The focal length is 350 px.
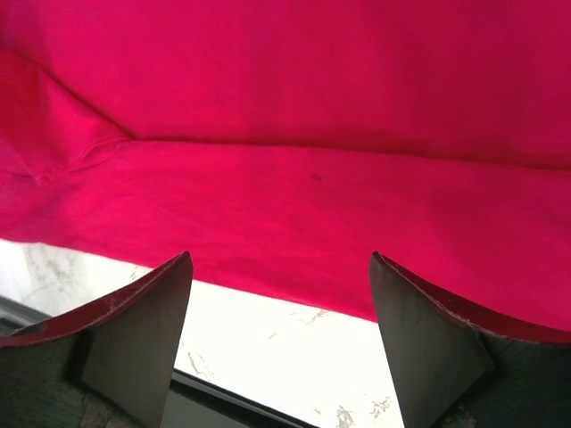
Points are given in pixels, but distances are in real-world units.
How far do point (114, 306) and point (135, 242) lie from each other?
0.227 meters

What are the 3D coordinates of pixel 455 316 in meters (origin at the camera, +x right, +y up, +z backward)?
(0.040, -0.024, -0.081)

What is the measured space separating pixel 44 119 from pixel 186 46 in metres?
0.154

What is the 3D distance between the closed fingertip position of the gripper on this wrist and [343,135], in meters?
0.083

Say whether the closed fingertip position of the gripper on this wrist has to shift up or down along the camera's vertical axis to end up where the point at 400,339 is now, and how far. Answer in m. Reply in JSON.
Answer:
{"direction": "down", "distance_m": 0.019}

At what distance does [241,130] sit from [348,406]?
0.213 meters

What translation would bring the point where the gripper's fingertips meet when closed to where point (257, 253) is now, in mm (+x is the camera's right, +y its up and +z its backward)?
(-17, -6, -94)

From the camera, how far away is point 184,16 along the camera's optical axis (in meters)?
0.208

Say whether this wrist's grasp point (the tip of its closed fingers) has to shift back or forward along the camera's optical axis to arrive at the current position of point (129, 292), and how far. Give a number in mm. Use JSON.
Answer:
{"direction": "back", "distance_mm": 48}

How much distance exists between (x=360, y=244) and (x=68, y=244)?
301mm

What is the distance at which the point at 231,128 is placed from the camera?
220 mm

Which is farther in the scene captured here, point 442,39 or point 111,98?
point 111,98

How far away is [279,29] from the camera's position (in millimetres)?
185

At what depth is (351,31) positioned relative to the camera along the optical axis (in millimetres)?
170

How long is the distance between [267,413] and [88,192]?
25.1 centimetres

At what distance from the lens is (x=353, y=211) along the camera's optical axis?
201 mm

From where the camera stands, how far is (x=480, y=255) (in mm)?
177

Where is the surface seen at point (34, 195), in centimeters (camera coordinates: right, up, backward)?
(-25.3, 1.9, -34.9)

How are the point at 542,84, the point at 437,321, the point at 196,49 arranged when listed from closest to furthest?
the point at 437,321, the point at 542,84, the point at 196,49

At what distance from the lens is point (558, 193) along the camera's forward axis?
154 millimetres

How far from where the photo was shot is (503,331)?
0.232ft

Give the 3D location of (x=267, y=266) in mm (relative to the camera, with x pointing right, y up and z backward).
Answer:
(-12, -36, -243)

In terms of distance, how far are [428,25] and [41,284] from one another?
0.472 m

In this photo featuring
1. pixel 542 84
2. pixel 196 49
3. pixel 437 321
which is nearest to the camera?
pixel 437 321

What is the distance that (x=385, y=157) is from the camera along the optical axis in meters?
0.183

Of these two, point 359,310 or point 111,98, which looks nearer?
point 359,310
